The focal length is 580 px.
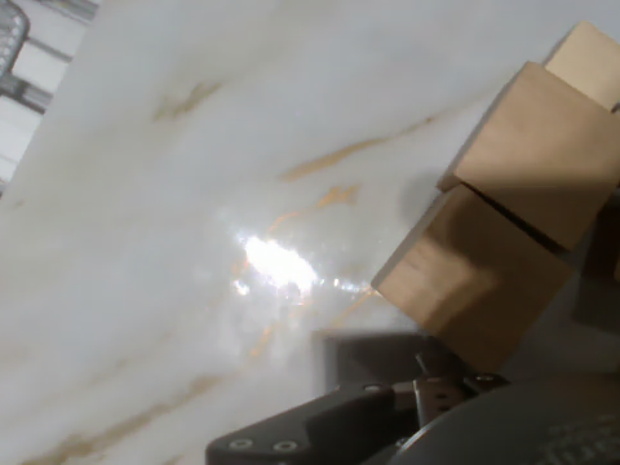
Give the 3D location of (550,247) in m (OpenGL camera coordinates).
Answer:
(0.089, -0.006, -0.213)

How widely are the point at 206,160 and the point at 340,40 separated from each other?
79 millimetres

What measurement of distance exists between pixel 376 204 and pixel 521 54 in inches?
3.55

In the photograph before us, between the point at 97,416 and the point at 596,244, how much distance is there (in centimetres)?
22.6

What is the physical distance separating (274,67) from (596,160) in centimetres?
13.8

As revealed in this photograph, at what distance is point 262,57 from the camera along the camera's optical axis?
259 millimetres

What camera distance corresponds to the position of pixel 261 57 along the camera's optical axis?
0.849 ft

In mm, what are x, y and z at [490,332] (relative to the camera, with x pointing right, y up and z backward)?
(63, -35, -202)

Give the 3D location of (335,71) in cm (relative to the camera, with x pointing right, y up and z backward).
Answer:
(1.1, 7.1, -25.6)

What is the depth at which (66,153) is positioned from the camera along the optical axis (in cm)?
26.4

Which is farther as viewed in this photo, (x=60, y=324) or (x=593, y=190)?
(x=60, y=324)

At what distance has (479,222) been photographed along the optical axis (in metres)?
0.203

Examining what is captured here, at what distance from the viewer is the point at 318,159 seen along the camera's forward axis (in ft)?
0.840

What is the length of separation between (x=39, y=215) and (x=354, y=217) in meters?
0.139

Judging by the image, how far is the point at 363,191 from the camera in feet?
0.834

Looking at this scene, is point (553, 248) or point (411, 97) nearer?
point (553, 248)

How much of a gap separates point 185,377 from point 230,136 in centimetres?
10.7

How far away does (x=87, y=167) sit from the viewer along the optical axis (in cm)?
26.3

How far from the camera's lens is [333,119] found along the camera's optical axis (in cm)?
25.6

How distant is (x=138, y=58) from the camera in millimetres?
263

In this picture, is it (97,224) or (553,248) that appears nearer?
(553,248)
